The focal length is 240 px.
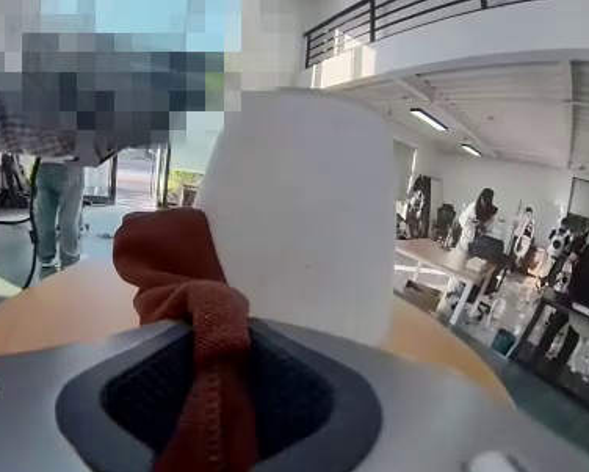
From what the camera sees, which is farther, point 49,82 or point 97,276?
point 97,276

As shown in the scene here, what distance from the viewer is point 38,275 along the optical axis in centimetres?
114.4

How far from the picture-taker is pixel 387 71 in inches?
92.01

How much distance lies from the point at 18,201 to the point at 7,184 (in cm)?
30.7

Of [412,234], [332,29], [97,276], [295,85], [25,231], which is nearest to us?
[97,276]

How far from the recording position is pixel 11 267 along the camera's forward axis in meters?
1.03

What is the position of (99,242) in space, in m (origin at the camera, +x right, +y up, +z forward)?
(-1.985, -0.122, 1.911)

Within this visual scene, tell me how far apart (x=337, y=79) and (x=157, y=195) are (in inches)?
131.94

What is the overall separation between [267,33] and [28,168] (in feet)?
15.06

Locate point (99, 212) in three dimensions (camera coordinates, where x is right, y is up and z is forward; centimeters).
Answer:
(-269.6, 27.1, 256.2)

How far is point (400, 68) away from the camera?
221.7 centimetres

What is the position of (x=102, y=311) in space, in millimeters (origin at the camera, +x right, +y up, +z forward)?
(-347, -156, 344)

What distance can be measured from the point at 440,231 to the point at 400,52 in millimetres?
4612

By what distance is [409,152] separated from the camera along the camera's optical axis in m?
5.71

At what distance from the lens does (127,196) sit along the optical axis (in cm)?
327.0

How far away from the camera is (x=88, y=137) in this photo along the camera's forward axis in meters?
0.16

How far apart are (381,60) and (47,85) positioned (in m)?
3.20

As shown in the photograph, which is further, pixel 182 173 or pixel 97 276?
pixel 182 173

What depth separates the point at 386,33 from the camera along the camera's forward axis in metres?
2.38

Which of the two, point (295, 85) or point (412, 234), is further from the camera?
point (412, 234)

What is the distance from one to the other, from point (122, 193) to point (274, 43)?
3716mm

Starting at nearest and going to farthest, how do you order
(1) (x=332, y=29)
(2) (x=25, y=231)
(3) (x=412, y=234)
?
(2) (x=25, y=231) → (1) (x=332, y=29) → (3) (x=412, y=234)

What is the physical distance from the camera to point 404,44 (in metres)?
2.09
